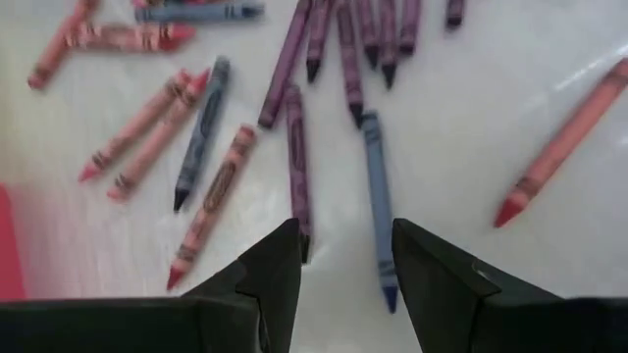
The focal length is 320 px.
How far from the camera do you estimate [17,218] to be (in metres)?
0.192

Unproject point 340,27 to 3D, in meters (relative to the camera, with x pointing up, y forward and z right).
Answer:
(0.079, 0.163, 0.012)

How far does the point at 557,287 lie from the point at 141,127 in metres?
0.217

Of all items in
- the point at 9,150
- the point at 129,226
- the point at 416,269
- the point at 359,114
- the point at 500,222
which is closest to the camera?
the point at 416,269

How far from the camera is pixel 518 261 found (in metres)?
0.113

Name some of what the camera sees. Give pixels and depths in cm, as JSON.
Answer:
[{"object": "blue crayon", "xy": [376, 196], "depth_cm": 13.3}, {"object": "purple crayon", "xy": [295, 157], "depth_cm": 15.0}]

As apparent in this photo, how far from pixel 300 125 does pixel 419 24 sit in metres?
0.079

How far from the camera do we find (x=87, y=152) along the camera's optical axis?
7.72 inches

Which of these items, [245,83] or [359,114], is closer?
[359,114]

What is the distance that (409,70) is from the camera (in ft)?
0.496

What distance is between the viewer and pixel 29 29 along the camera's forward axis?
241 millimetres

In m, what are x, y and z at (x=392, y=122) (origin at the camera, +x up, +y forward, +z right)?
(0.026, 0.144, 0.034)

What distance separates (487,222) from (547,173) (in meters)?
0.028

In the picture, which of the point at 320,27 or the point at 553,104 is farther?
the point at 320,27

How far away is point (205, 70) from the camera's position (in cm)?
18.9

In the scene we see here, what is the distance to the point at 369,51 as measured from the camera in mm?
155

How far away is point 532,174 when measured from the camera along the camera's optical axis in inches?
4.62

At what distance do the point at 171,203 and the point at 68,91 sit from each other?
0.122 m
